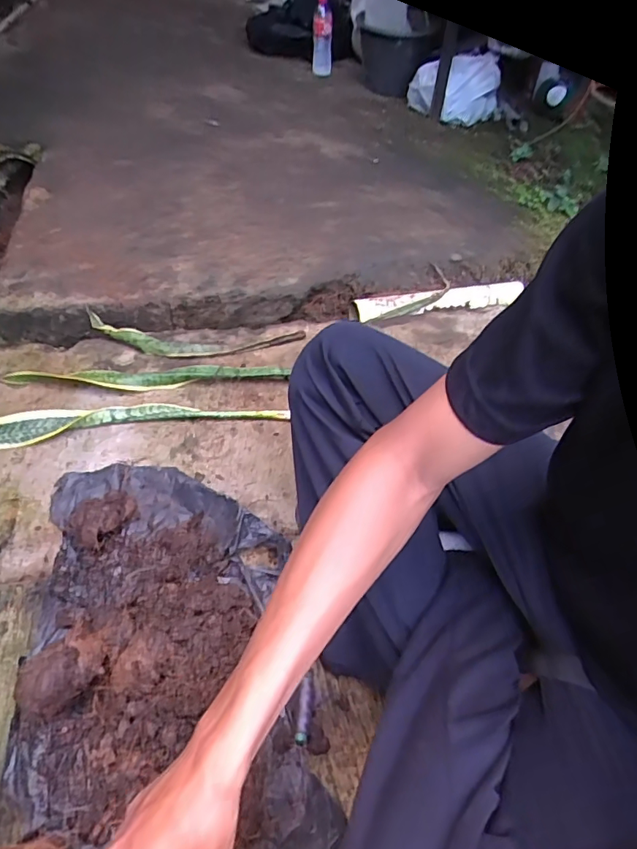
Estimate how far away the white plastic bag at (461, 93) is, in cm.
140.8
